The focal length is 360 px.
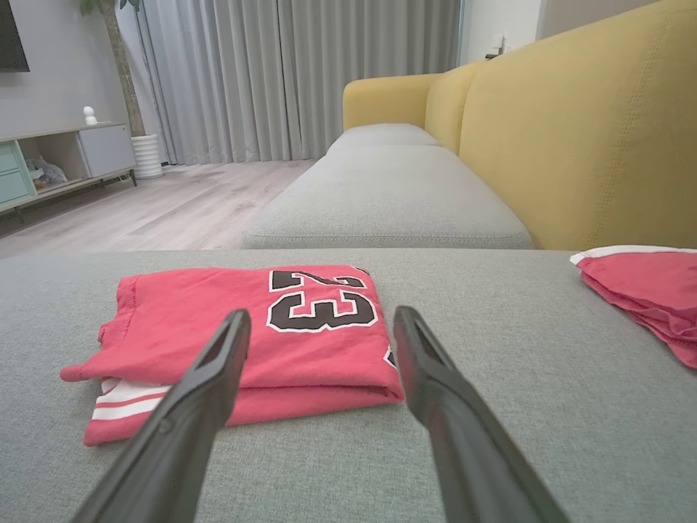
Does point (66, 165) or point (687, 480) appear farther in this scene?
point (66, 165)

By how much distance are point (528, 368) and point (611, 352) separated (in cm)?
7.0

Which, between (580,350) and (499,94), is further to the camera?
(499,94)

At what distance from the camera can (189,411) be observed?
6.7 centimetres

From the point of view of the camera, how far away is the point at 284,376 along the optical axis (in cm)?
21.3

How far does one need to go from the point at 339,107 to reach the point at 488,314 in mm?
3494

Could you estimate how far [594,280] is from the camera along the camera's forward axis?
1.157 feet

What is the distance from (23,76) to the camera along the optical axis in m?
2.151

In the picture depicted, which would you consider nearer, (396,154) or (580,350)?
(580,350)

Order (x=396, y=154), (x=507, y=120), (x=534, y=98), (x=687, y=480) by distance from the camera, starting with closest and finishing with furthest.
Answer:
1. (x=687, y=480)
2. (x=534, y=98)
3. (x=507, y=120)
4. (x=396, y=154)

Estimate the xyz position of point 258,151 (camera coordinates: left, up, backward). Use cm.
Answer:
(91.3, 111.3, -365.9)

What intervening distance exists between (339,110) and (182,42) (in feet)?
5.211

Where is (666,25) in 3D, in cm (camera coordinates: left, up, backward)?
(-41.2, 30.6, -49.5)

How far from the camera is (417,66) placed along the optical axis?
129.85 inches

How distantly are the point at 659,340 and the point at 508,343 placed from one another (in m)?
0.117

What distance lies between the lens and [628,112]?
20.67 inches

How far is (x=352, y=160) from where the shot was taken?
1.186 metres

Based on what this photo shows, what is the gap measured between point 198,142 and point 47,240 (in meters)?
2.251

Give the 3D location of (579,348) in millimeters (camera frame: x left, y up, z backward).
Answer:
(-170, -64, -271)

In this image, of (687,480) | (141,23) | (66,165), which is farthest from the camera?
(141,23)

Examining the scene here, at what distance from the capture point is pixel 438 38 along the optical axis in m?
3.205

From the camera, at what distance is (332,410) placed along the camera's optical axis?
21.4 cm

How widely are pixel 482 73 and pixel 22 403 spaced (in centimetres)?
152.6
